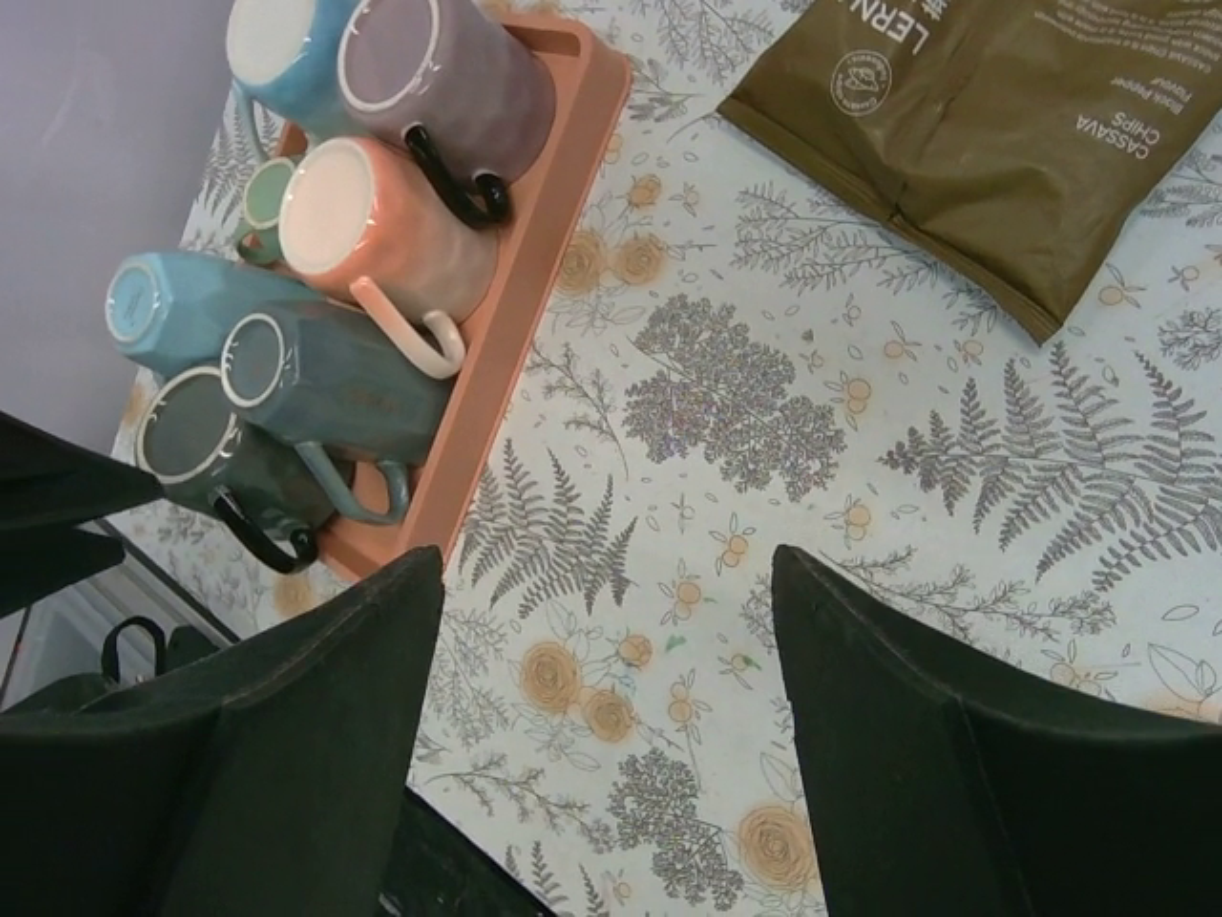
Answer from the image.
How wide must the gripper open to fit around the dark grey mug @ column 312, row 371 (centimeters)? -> About 7.3 centimeters
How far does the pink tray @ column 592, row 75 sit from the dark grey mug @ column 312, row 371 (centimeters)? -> About 21.8 centimeters
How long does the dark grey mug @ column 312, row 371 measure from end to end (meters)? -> About 0.122 meters
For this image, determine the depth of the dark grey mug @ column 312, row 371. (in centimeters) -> About 35.9 centimeters
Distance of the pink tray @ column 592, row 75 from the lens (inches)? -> About 15.9 inches
